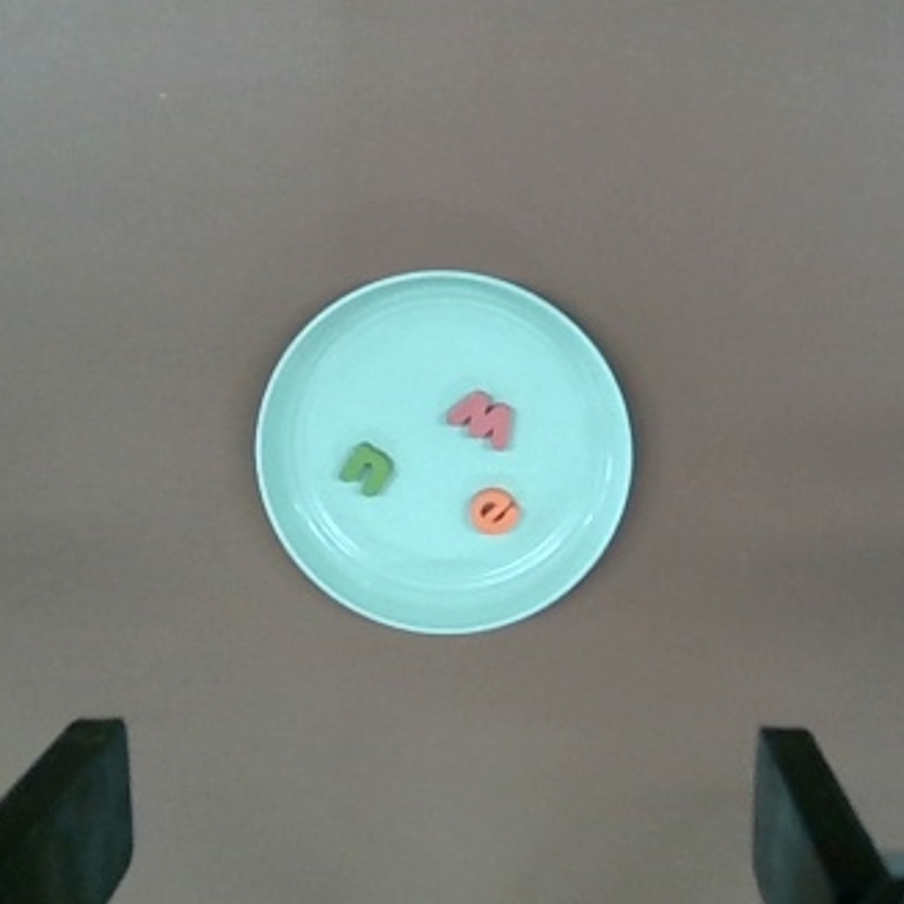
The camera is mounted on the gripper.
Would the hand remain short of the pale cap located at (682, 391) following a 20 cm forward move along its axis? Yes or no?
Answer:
No pale cap in view, so I can't say.
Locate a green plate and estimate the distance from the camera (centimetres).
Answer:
(296, 494), 58.0 cm
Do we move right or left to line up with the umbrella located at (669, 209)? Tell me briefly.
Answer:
This photo doesn't show any umbrella.
